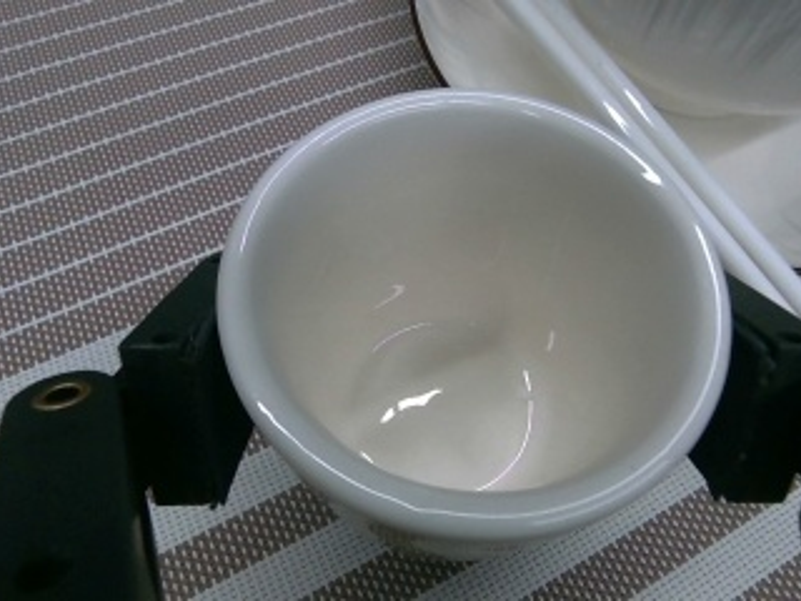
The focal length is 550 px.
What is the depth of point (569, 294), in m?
0.107
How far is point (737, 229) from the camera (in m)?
0.119
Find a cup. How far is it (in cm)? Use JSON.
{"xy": [469, 311], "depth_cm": 12.7}
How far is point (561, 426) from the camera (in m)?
0.107
